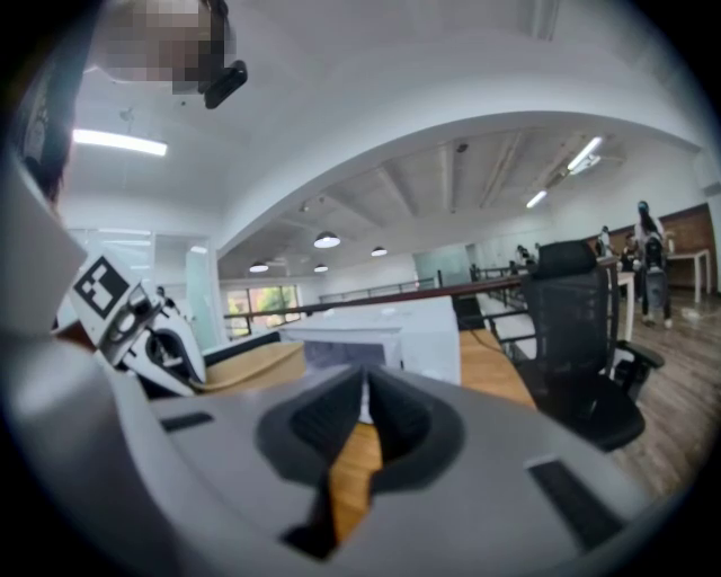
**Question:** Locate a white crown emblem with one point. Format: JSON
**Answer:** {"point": null}

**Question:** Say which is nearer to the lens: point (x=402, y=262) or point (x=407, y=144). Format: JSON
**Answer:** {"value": "point (x=407, y=144)"}

